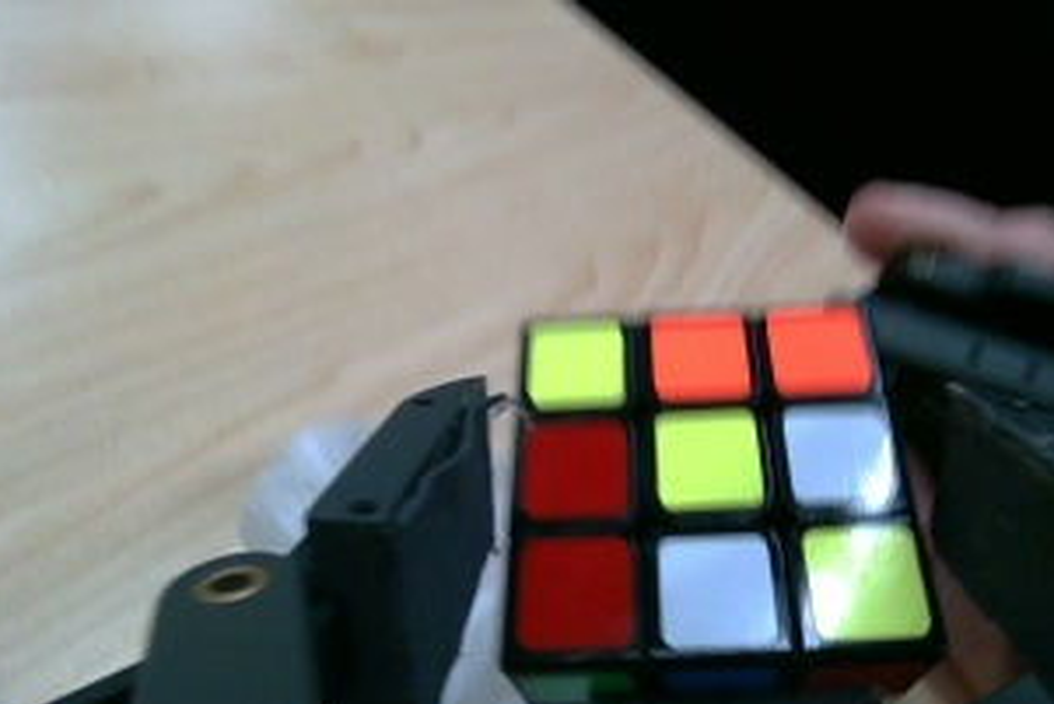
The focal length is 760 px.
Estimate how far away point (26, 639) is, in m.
0.16
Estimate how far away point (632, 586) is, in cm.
10.1
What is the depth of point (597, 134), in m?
0.41
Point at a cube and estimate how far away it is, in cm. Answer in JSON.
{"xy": [712, 488], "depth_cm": 10.7}
